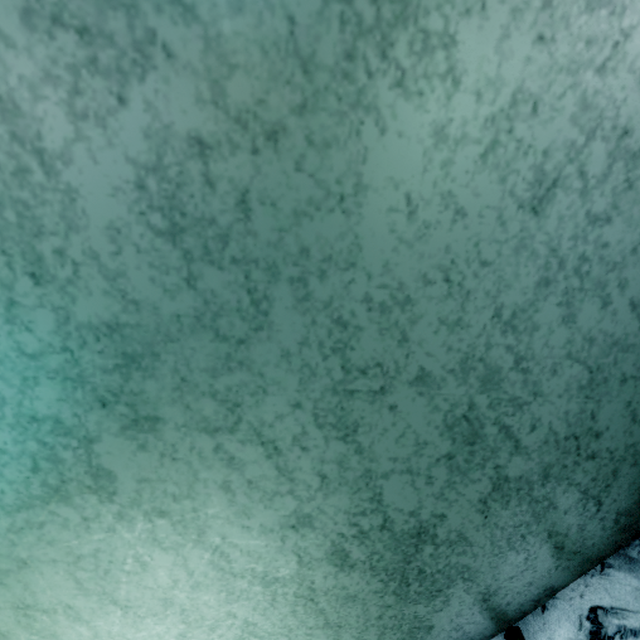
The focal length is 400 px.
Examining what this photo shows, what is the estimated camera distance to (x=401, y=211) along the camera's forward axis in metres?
0.56

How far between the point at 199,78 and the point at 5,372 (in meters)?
0.49

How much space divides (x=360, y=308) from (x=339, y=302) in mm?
34

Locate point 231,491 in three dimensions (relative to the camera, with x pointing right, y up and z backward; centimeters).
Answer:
(-16, -30, -71)

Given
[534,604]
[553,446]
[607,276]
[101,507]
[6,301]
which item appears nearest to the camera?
[6,301]

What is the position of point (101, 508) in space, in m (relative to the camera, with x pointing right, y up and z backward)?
(-0.38, -0.32, -0.69)

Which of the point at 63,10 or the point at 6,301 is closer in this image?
the point at 63,10

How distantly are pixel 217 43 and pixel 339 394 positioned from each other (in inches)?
20.0

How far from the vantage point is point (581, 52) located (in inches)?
20.3

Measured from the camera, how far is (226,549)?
2.48ft

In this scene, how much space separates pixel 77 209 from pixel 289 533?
25.6 inches

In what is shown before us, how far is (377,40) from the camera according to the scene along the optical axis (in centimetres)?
48

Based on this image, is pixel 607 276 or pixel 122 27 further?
pixel 607 276

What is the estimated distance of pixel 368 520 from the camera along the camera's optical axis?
2.54ft

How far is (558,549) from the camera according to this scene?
34.3 inches

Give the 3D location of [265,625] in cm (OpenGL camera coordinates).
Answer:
(-12, -64, -85)

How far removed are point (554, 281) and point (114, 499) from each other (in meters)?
0.81

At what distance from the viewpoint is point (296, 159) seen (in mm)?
520

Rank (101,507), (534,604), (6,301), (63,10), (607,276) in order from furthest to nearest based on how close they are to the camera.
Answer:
(534,604) > (101,507) > (607,276) > (6,301) > (63,10)

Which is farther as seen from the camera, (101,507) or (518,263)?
(101,507)

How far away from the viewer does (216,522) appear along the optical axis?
0.73m

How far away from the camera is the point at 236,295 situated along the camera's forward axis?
0.58 metres

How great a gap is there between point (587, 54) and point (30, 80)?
2.22ft
